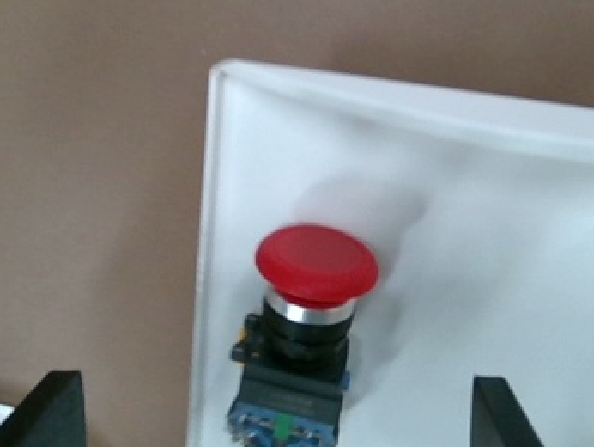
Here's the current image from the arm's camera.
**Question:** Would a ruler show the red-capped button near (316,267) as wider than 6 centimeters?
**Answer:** no

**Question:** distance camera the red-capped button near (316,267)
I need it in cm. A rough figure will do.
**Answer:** 20 centimeters

